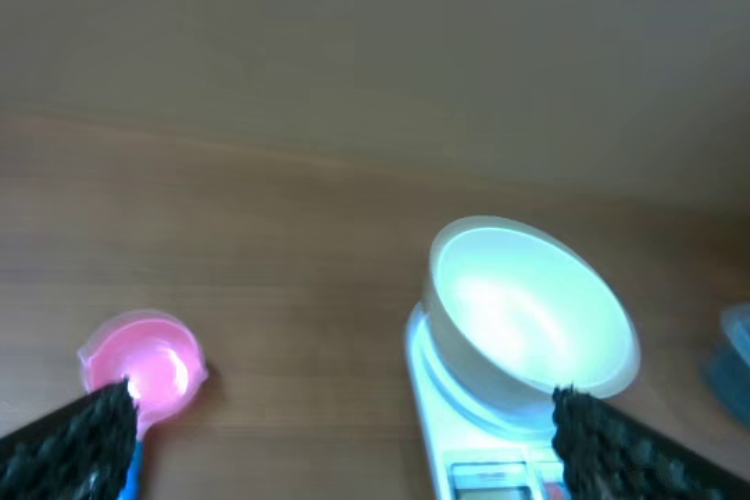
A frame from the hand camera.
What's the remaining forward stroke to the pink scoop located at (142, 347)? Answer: Approx. 0.198m.
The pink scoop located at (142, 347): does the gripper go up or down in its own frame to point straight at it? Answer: Move the gripper down.
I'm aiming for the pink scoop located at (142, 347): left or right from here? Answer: Left, that's it.
